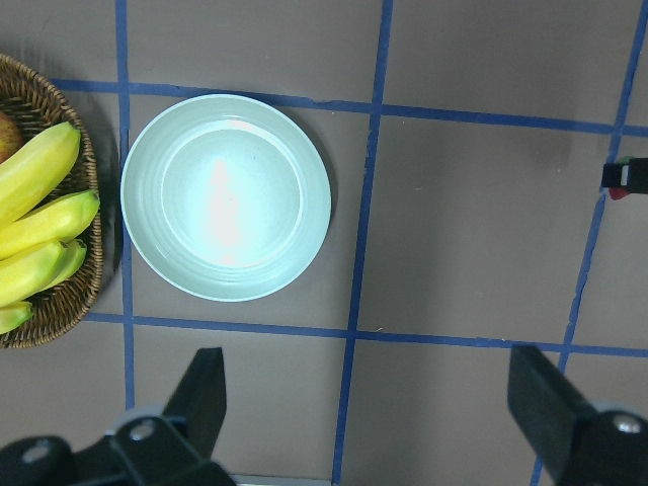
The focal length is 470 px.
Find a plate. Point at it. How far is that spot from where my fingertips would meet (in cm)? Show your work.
Where the fingertips would meet: pixel (366, 356), depth ≈ 15.9 cm
Plate: pixel (225, 197), depth ≈ 46.4 cm
Forward = object depth - fingertip depth = 46.4 - 15.9 = 30.5 cm
Right of the fingertips ≈ -11.6 cm
Down from the fingertips ≈ -8.1 cm
Distance = √(forward² + right² + down²) = √(30.5² + (-11.6)² + (-8.1)²) = 33.6 cm
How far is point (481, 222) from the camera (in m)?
0.483
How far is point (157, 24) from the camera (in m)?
0.430
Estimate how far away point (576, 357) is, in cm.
52.7
